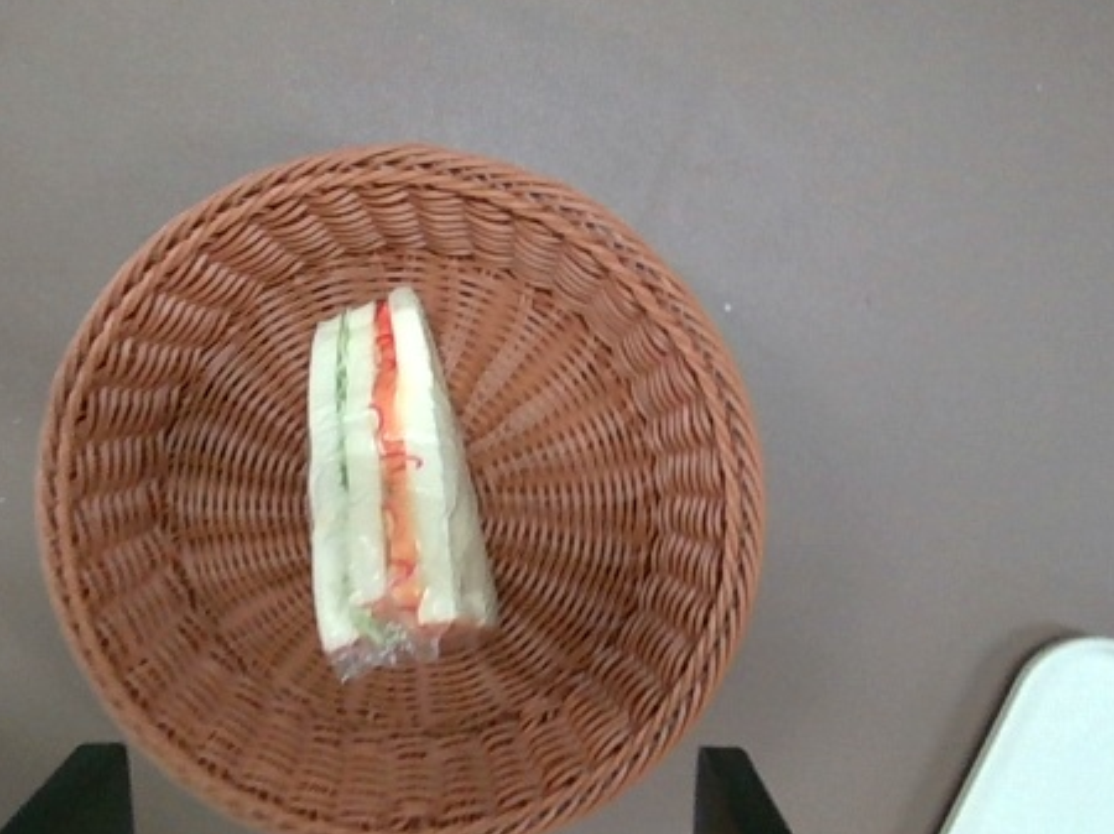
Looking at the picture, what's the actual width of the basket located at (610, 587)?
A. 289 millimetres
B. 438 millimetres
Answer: A
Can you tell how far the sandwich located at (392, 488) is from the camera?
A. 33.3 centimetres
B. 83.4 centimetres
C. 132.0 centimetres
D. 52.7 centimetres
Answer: A
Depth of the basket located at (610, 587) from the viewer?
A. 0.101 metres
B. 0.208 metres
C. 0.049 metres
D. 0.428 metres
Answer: D
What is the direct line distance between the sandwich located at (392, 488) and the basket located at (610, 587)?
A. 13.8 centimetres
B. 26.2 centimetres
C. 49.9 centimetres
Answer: A
